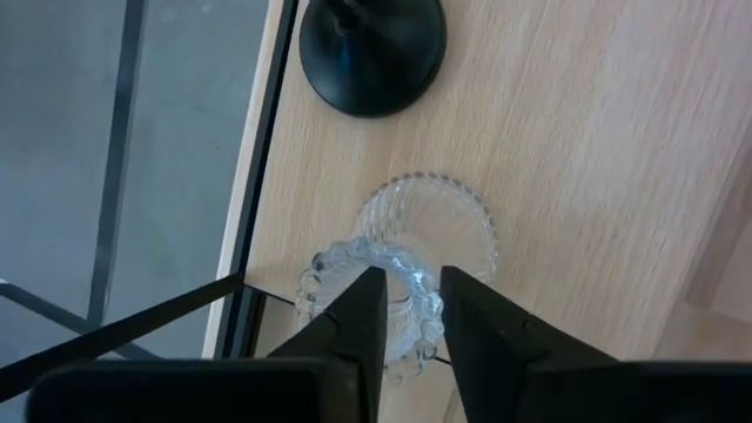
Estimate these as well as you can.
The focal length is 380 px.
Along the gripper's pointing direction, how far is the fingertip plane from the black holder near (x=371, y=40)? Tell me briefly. About 7.8 centimetres.
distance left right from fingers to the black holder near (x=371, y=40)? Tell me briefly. Estimate: 1.4 centimetres left.
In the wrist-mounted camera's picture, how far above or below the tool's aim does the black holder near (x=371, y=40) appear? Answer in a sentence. Go 7.0 centimetres up.
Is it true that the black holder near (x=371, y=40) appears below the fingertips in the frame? No.
